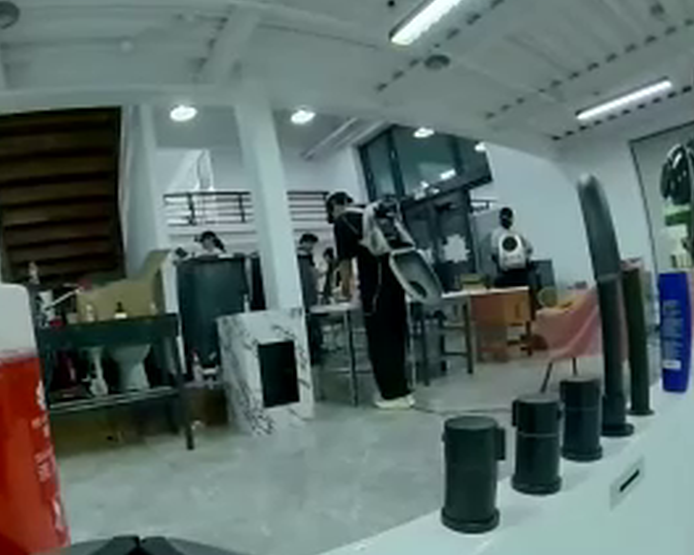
<question>checking depth order, the spot at [169, 409] or the spot at [498, 353] nearer the camera?</question>
<answer>Should be the spot at [169, 409].</answer>
<question>Can you tell me whether the spot at [379, 380] or the spot at [303, 109] is closer to the camera?</question>
<answer>I'd say the spot at [379, 380].</answer>
<question>Which is closer: the spot at [206, 214], the spot at [232, 101]?</question>
<answer>Should be the spot at [232, 101].</answer>
<question>depth of the spot at [264, 96]</question>
<answer>About 3.32 metres.</answer>
